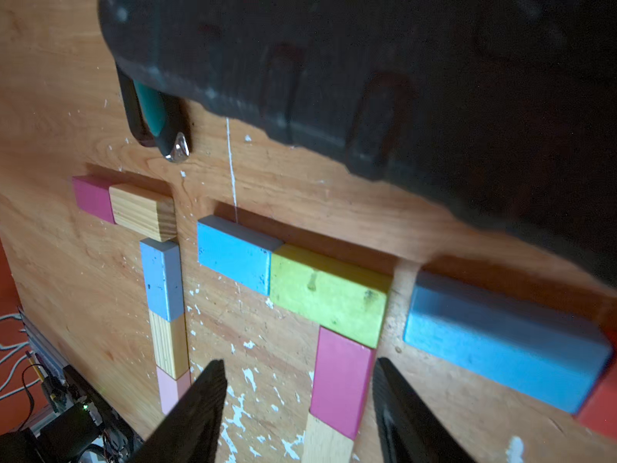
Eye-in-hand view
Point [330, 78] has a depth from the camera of 61 mm.
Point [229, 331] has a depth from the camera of 202 mm.
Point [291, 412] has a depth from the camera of 191 mm.
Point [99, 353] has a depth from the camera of 366 mm.
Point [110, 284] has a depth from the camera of 288 mm.
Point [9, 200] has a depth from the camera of 388 mm.
